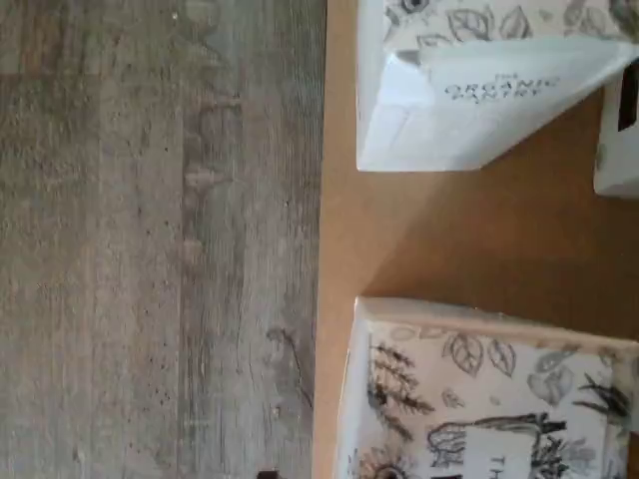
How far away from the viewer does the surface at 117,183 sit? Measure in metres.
~0.396 m
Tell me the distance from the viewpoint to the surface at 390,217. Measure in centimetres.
~32.5 cm
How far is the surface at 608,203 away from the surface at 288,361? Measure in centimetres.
~21.4 cm
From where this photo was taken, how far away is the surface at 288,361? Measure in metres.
~0.395 m
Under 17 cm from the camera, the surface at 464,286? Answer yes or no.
no
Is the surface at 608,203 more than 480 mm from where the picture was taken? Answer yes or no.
no
